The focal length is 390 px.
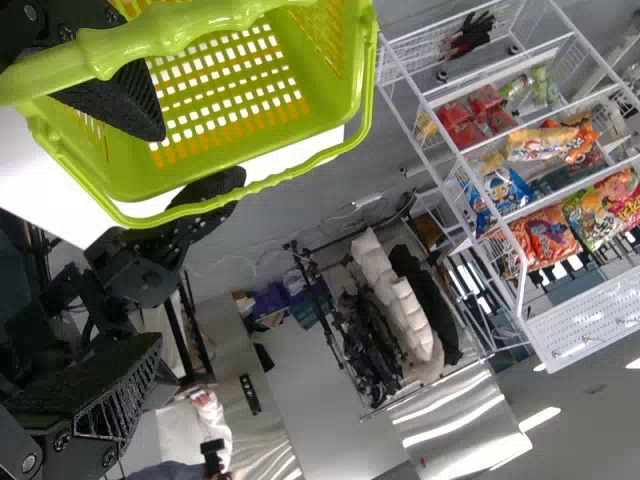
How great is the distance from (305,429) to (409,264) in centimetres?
260.4

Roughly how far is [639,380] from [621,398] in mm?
486

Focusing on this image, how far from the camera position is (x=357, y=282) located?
324.7cm

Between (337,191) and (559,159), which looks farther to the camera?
(337,191)

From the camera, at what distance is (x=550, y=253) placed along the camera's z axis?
1475mm

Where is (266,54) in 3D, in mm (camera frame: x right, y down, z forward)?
(-56, -193, 414)

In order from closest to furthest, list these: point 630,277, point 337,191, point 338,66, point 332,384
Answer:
point 338,66 < point 630,277 < point 337,191 < point 332,384

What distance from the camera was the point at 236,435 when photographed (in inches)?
136.78

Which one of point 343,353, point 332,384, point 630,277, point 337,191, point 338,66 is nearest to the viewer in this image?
point 338,66

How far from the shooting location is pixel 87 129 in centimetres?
32.8

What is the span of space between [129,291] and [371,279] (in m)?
3.048

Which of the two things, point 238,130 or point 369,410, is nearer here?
point 238,130

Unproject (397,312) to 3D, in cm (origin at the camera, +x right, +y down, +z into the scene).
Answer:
(63.8, 62.3, 320.9)

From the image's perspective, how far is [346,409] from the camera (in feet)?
15.475

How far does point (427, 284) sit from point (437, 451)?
4.850ft

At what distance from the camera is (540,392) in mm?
5771

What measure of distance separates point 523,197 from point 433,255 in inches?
99.99

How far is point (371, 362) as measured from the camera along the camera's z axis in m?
3.113

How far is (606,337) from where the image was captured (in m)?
1.402

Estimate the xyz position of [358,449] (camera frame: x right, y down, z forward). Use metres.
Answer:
(0.462, 2.515, 4.597)

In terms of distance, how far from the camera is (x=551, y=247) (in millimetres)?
1472

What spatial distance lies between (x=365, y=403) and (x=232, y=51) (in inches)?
130.01

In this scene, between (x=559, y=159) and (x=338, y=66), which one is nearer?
(x=338, y=66)
